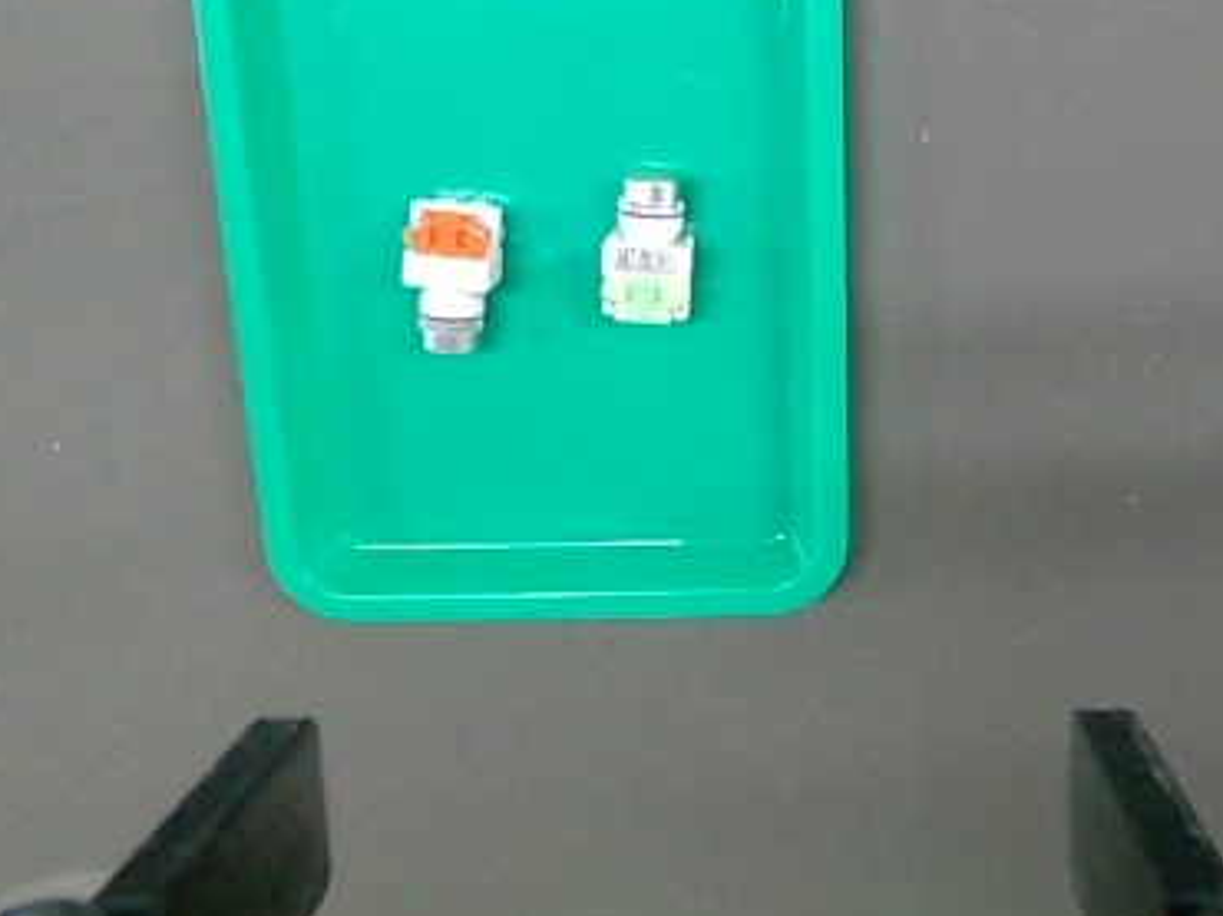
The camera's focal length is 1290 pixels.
The green-marked button doesn't move. Which way, right or left, does the green tray at column 348, row 467 need to travel in the image to reach it?
Right.
Assuming the green-marked button stays put, should the green tray at column 348, row 467 be carried down or up in the picture to reach it?
Up.
is a 8.7 centimeters opening between the fingers wide enough for the green-marked button?
Yes.
